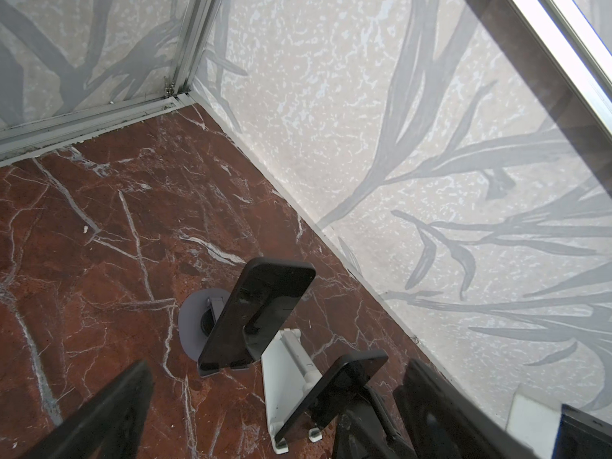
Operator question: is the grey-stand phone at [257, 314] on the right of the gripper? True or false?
false
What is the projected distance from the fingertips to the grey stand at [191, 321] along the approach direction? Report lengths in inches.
6.7 inches
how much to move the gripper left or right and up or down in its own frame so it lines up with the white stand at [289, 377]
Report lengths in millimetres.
right: 18 millimetres and down: 212 millimetres
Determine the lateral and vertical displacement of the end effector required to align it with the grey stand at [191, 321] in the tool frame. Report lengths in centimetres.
left: 10.0 centimetres and down: 14.4 centimetres
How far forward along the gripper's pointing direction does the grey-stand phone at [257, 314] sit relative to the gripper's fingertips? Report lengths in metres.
0.121 metres
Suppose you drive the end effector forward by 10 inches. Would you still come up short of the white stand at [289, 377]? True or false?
false
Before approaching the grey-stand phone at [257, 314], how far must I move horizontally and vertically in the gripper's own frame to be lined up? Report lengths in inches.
left: 0.7 inches and down: 3.4 inches
